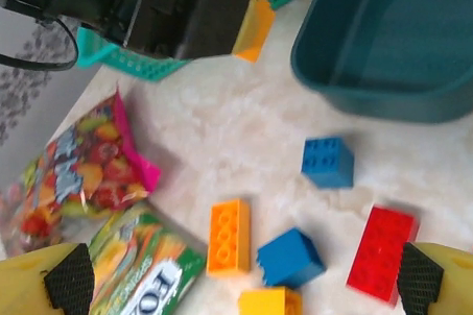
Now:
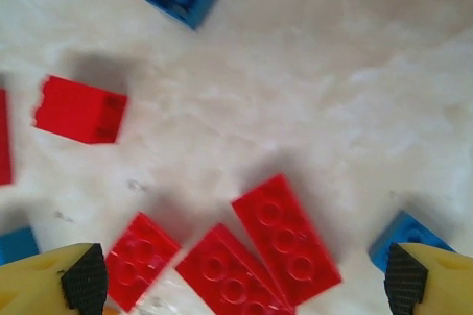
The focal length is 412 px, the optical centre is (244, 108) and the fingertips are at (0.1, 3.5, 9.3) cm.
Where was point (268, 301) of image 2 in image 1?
out of view
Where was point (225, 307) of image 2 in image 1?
out of view
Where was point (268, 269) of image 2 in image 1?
out of view
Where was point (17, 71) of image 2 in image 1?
[436, 213]
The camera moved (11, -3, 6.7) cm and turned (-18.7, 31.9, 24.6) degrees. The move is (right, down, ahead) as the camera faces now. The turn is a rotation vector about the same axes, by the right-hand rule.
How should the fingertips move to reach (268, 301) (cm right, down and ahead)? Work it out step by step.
Match in image 1: out of view, so can't triangulate
Depth ≈ 21.3 cm
Right of the camera = (x - centre x) × depth / focal length = (268 - 244) × 21.3 / 412 = 1.2 cm
Down from the camera = (y - centre y) × depth / focal length = (301 - 108) × 21.3 / 412 = 10.0 cm
Offset = (right, down, depth) - fingertips = (1.2, 10.0, 21.3) - (0.1, 3.5, 9.3) = (1.1, 6.5, 12.0) cm
Between the fingers? no
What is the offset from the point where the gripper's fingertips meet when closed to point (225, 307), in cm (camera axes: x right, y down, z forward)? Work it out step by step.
Match in image 1: out of view, so can't triangulate
Depth ≈ 21.7 cm
Right of the camera = (x - centre x) × depth / focal length = (225 - 244) × 21.7 / 412 = -1.0 cm
Down from the camera = (y - centre y) × depth / focal length = (307 - 108) × 21.7 / 412 = 10.5 cm
Offset = (right, down, depth) - fingertips = (-1.0, 10.5, 21.7) - (0.1, 3.5, 9.3) = (-1.1, 7.0, 12.4) cm
Between the fingers? no
